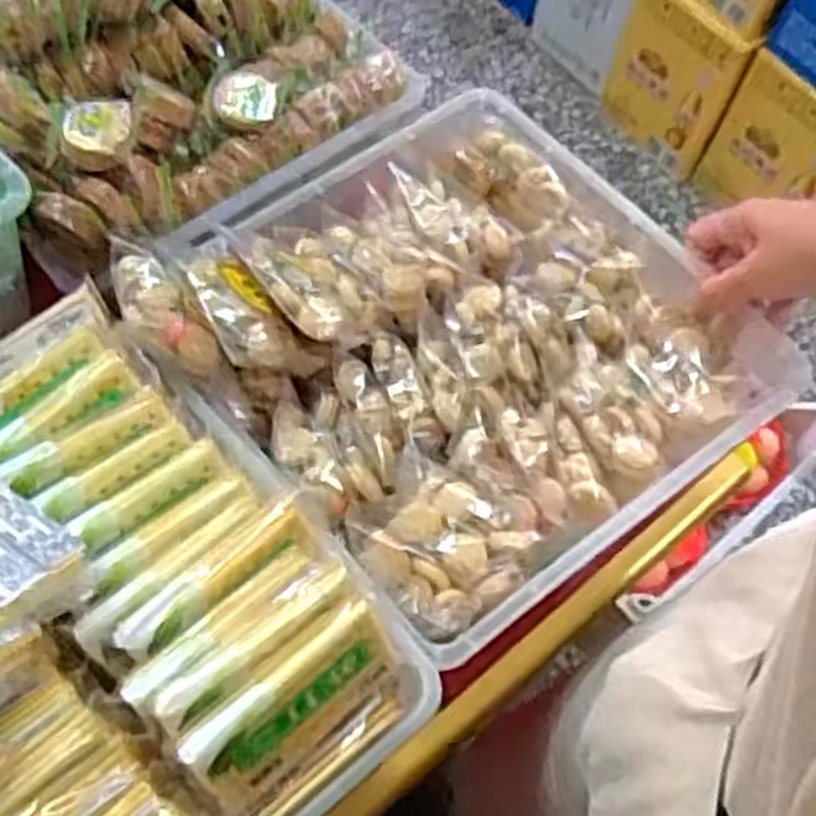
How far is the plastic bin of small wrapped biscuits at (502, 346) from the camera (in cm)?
58.9
